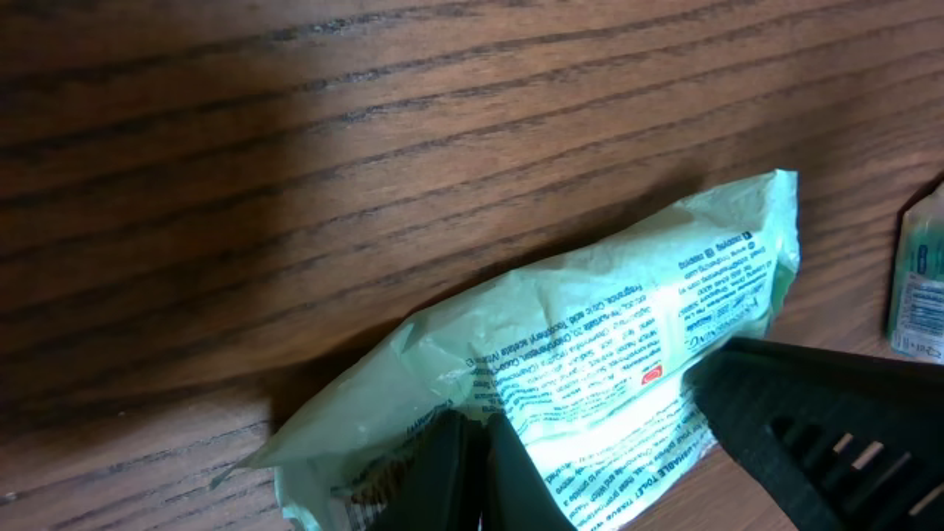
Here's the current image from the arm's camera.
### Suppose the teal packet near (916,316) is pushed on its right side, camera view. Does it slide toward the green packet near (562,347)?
yes

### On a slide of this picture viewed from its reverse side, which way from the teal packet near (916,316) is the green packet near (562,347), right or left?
right

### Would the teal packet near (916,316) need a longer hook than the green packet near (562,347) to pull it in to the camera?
yes

